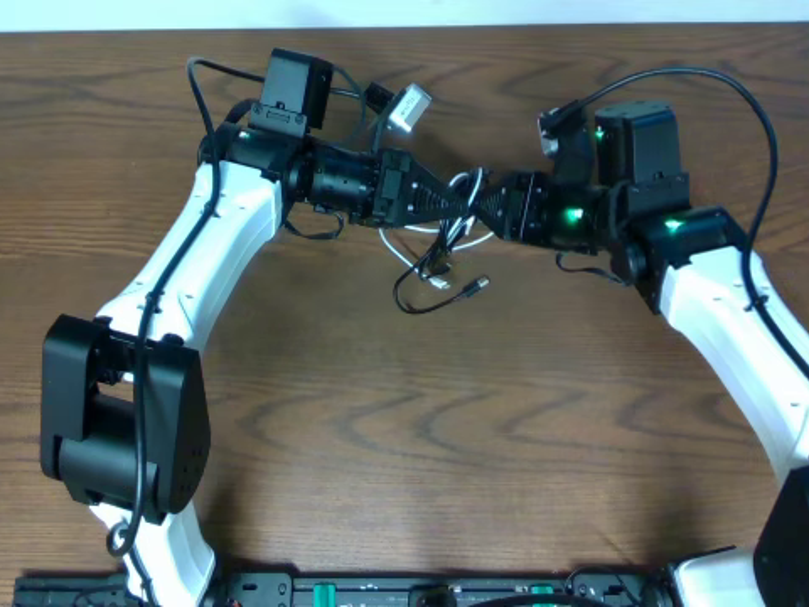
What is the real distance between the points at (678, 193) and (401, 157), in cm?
23.1
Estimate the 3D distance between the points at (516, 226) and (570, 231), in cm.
4.8
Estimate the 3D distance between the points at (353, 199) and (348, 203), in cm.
0.6
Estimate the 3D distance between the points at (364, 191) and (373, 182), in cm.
1.1
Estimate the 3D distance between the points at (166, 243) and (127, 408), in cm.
11.5
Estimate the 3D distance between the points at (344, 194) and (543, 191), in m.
0.182
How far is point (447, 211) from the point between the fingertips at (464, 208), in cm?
2.2
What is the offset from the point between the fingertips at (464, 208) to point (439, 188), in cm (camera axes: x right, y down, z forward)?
-2.6, -1.7, -1.8
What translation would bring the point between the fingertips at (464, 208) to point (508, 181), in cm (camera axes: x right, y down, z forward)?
4.1, -2.5, -0.9
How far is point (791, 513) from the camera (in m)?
0.435
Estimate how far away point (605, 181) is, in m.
0.642
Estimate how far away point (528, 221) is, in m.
0.697
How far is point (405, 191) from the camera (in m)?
0.714
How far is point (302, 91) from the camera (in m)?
0.648
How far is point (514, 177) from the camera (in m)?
0.722
